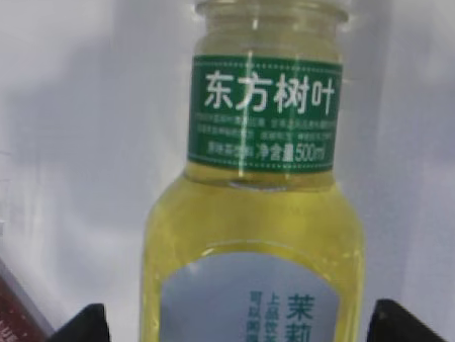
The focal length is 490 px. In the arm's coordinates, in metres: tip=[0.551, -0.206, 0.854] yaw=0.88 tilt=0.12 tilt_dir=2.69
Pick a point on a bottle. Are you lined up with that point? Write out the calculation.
Bottle: pixel (253, 273)
Spot straight below the gripper: (236, 315)
Offset right in the picture ≈ 0.004 m
Offset up in the picture ≈ 0.011 m
Picture right, in the arm's axes = (cos(yaw), sin(yaw)) = (cos(0.88), sin(0.88)) = (0.637, 0.771)
Picture up, in the arm's axes = (-sin(yaw), cos(yaw)) = (-0.771, 0.637)
Move = offset right · picture right + offset up · picture up = 0.004 · (0.637, 0.771) + 0.011 · (-0.771, 0.637) = (-0.006, 0.010) m
Target = tip + move = (0.551, -0.206) + (-0.006, 0.010) = (0.545, -0.196) m
Distance to move = √((-0.006)² + 0.010²) = 0.012 m
Lined up (within 0.02 m)? 0.012 < 0.02, so yes
